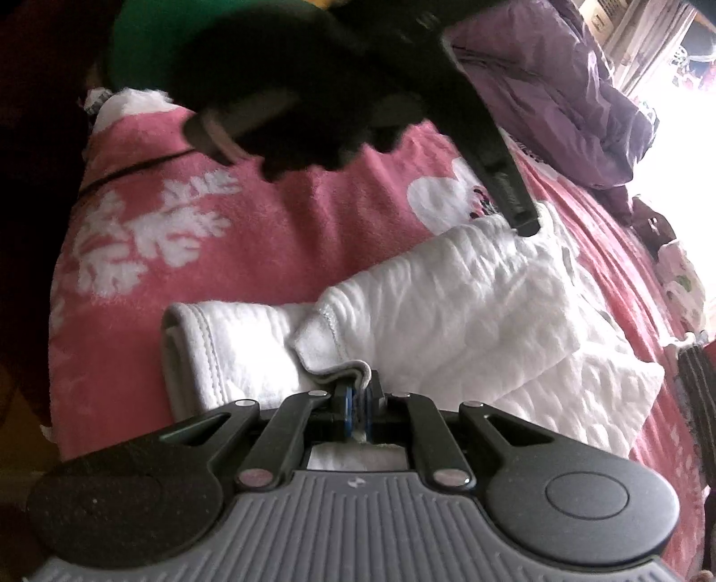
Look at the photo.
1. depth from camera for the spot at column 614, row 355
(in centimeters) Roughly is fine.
20 centimeters
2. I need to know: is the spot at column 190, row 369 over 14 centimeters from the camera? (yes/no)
no
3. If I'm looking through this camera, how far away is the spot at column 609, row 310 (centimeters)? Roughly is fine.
28 centimeters
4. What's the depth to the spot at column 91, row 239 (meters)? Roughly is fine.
0.14 meters
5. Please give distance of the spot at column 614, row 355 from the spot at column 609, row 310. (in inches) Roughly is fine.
4 inches
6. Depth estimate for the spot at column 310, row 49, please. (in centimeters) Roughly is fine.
10 centimeters
